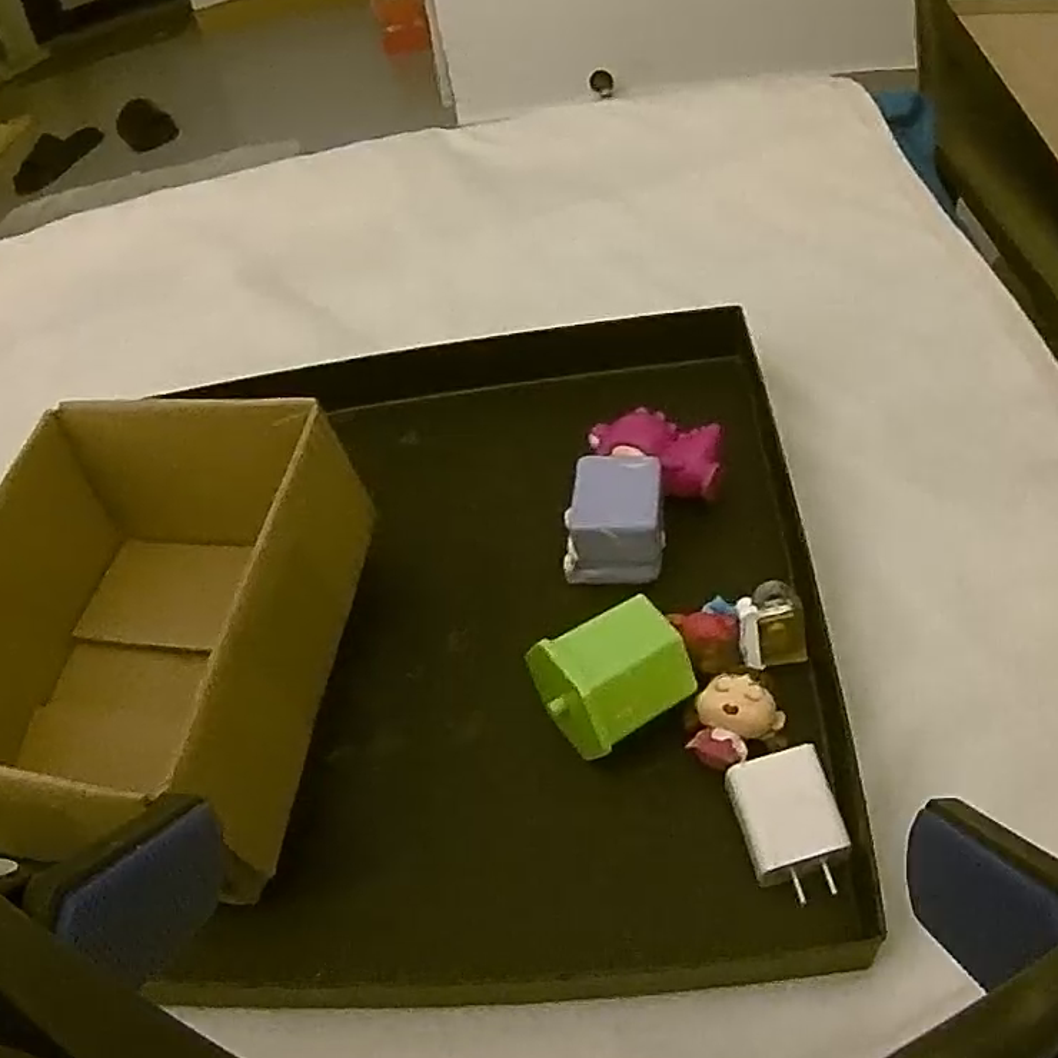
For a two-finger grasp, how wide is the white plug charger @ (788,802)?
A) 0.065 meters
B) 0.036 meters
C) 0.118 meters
B)
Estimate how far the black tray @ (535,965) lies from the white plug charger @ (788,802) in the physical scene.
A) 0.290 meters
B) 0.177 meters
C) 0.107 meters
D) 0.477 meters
C)
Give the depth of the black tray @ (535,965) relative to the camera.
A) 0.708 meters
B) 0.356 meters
B)
